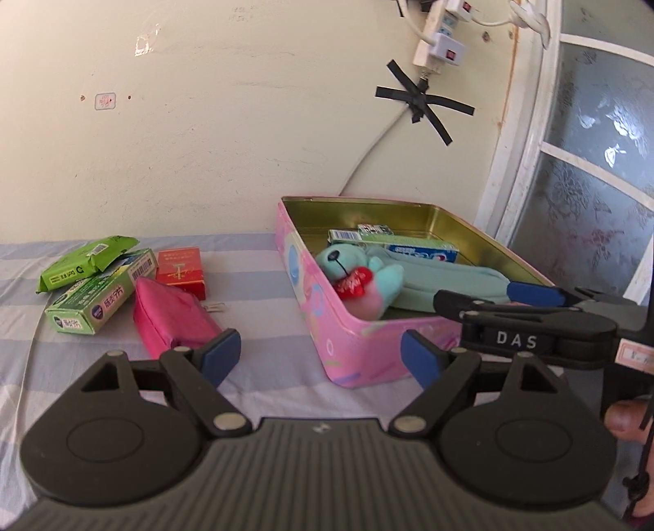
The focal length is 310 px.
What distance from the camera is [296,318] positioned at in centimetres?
30.5

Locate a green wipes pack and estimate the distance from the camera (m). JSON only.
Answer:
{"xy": [86, 262], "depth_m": 0.241}

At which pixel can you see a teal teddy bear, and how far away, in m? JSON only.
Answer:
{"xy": [360, 274], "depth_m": 0.281}

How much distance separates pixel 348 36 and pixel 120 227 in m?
0.452

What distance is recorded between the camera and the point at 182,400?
0.069 meters

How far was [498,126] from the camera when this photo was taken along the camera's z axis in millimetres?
537

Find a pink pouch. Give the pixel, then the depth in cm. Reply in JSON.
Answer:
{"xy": [172, 319], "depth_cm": 21.3}

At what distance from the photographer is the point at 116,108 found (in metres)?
0.309

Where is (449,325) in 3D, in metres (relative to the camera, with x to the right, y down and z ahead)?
(0.103, 0.049, 0.227)

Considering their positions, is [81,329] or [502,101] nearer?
[81,329]

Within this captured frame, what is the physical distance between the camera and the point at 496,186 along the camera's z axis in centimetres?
58.1

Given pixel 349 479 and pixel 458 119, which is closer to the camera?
pixel 349 479

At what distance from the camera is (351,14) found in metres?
0.341

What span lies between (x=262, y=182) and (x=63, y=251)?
0.331 metres

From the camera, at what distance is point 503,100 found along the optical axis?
1.653ft

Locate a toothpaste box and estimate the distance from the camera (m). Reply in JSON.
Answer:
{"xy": [409, 247], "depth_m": 0.411}

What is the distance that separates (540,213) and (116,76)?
0.804 metres

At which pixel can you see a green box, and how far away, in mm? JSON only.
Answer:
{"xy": [98, 296], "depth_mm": 215}

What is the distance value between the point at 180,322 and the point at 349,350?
131 millimetres

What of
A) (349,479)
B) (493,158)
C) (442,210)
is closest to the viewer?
(349,479)

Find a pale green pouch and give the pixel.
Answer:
[446,286]

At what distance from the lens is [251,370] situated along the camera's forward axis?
0.781ft

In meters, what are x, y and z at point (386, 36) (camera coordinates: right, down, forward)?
(0.105, -0.359, 0.376)
